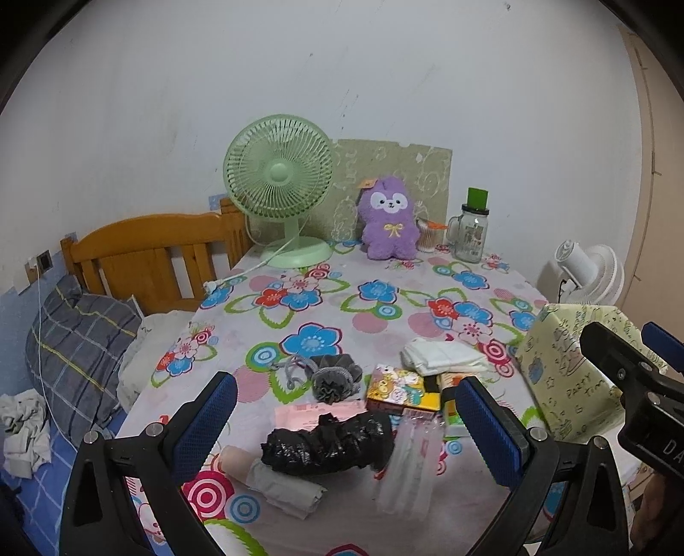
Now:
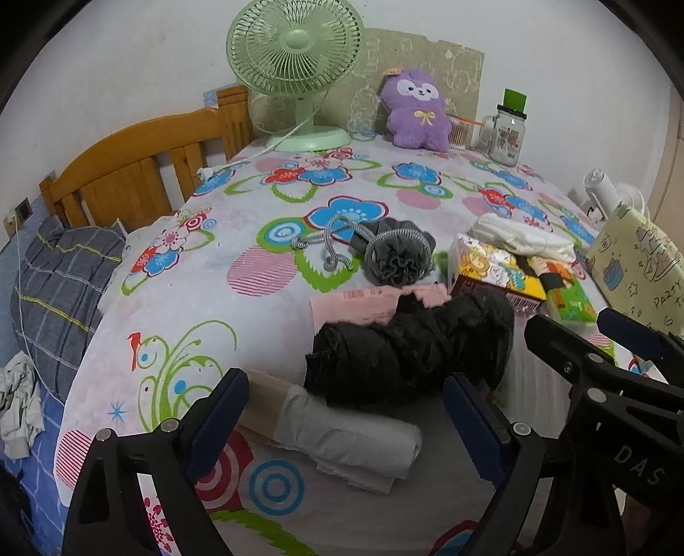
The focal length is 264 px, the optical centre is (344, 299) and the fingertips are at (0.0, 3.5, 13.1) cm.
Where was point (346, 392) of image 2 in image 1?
[279, 465]
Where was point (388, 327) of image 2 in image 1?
[309, 433]
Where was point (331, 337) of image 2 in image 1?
[274, 436]
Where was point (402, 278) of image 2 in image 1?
[330, 399]
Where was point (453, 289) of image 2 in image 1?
[367, 405]
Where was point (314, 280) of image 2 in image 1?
[279, 395]
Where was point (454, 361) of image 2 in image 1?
[345, 454]
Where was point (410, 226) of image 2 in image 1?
[341, 362]
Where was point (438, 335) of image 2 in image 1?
[335, 440]
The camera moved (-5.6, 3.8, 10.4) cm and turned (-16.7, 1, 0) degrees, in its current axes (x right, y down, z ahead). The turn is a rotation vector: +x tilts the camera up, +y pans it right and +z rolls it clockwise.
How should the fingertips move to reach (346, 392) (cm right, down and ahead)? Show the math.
Same point in image 1: (279, 465)
Lens distortion: too large to triangulate
Estimated depth ≈ 10.3 cm
Right of the camera ≈ 0.0 cm
Down from the camera ≈ 3.8 cm
Offset = (right, down, depth) − fingertips = (0.0, 3.8, 10.3) − (0.0, 3.5, 13.1) = (0.0, 0.3, -2.8) cm
Between the fingers? maybe
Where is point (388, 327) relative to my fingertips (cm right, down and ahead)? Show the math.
Same point in image 1: (309, 433)
Lens distortion: too large to triangulate
Estimated depth ≈ 11.8 cm
Right of the camera = (x − centre x) × depth / focal length = (388 − 344) × 11.8 / 264 = 2.0 cm
Down from the camera = (y − centre y) × depth / focal length = (327 − 299) × 11.8 / 264 = 1.3 cm
Offset = (right, down, depth) − fingertips = (2.0, 1.3, 11.8) − (0.0, 3.5, 13.1) = (2.0, -2.2, -1.3) cm
Between the fingers? no
